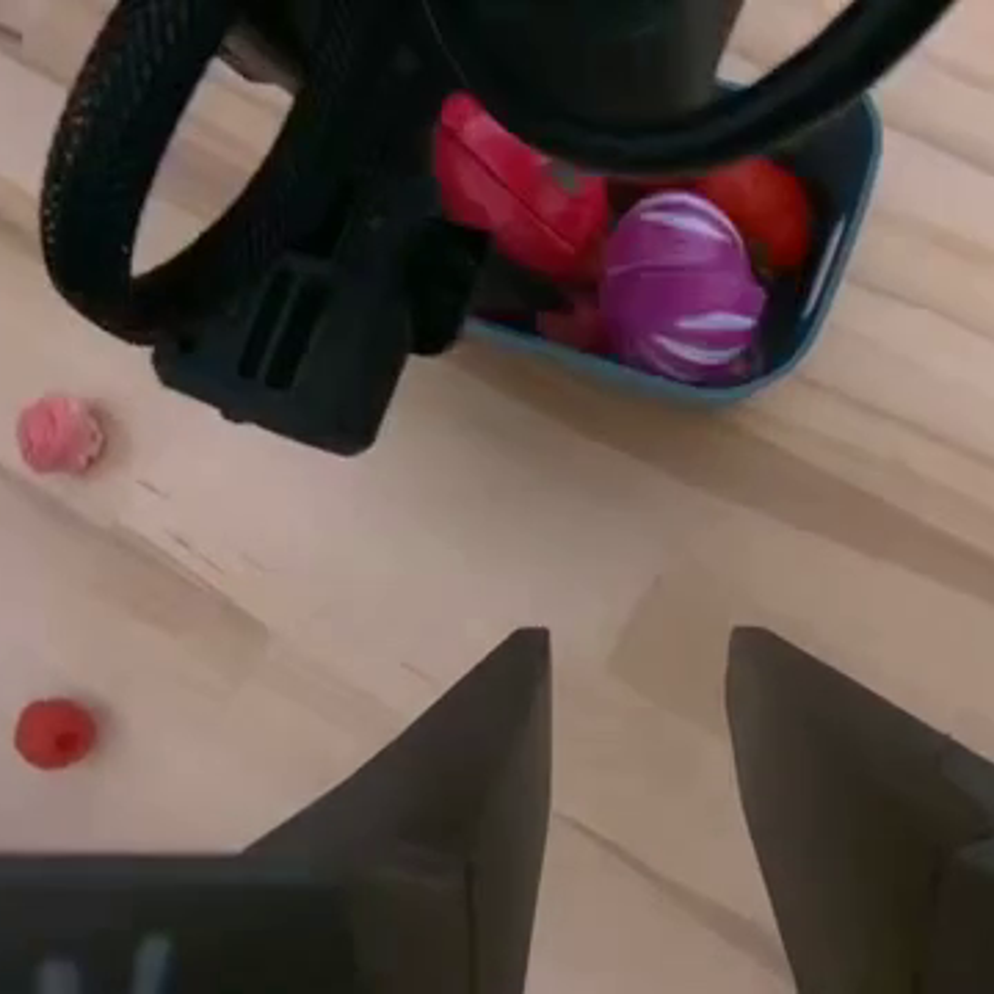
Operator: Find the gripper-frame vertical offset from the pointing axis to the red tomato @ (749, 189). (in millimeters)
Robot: Up: 50 millimetres
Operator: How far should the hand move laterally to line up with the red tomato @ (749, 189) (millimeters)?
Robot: Right: 45 millimetres
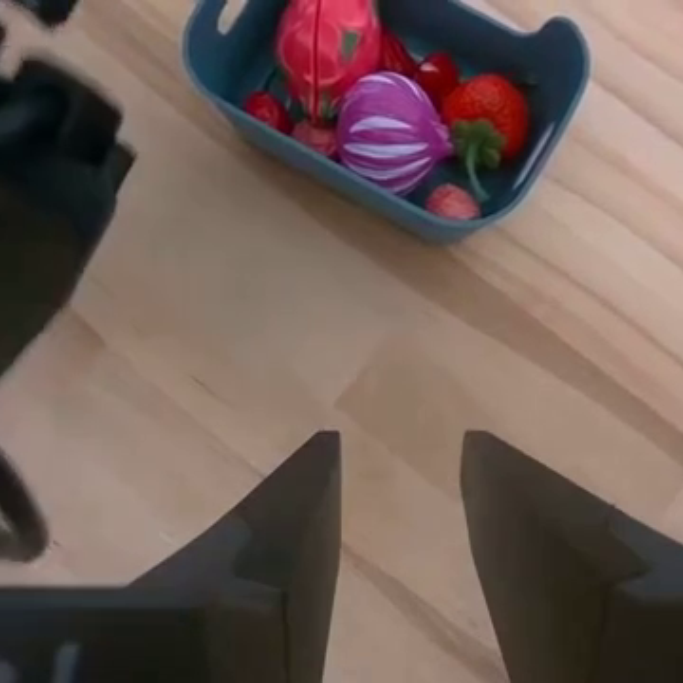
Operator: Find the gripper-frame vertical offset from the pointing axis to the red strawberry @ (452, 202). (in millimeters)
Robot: Up: 19 millimetres
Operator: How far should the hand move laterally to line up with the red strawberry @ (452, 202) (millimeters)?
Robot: Right: 35 millimetres
